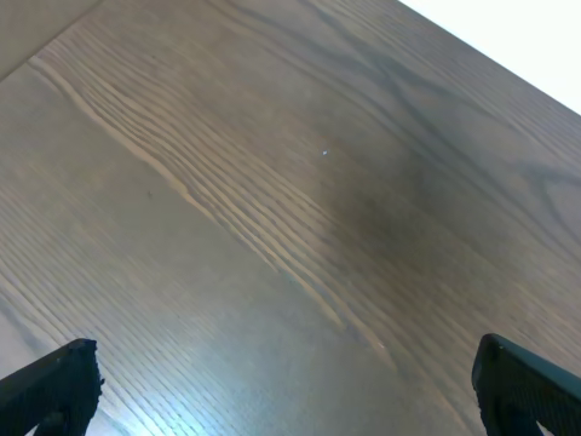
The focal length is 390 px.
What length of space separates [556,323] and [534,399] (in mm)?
379

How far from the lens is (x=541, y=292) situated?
15.44 inches

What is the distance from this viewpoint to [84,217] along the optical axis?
38.3 centimetres

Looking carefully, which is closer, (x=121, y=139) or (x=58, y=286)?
(x=58, y=286)

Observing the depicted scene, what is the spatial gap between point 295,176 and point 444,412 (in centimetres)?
26.1

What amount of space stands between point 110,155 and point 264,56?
0.206m

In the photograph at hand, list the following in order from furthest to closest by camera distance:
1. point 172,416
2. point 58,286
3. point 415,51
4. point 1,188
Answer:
point 415,51
point 1,188
point 58,286
point 172,416

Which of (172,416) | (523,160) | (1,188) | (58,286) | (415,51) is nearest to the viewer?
(172,416)

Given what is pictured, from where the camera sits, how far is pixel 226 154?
1.356 feet

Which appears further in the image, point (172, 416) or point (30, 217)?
point (30, 217)

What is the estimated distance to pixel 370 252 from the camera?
1.288 ft

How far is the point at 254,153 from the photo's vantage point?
416 millimetres

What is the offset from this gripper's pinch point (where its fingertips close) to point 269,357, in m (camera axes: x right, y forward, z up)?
(-0.016, 0.261, -0.093)

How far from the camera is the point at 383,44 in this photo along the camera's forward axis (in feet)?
1.541

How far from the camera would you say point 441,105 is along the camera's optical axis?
449 millimetres

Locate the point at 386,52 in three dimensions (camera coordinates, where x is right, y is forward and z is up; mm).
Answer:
(113, 467, 195)

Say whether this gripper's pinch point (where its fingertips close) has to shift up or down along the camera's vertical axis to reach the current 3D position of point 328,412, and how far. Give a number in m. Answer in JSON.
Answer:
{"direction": "down", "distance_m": 0.138}

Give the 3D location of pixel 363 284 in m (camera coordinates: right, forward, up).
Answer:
(0.070, 0.382, -0.064)

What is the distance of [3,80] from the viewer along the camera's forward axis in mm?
422

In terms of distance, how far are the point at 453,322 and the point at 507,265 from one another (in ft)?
0.275

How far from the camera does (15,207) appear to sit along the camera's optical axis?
14.99 inches

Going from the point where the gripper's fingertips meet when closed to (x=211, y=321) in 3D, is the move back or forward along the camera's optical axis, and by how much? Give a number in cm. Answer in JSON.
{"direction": "forward", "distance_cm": 26.7}

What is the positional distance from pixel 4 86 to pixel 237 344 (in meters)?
0.379

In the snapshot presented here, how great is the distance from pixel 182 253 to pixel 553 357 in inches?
14.41

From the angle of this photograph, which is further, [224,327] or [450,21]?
[450,21]

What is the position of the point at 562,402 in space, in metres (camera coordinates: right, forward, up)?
(0.047, 0.068, -0.032)

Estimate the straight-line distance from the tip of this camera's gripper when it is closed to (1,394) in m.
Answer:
0.055
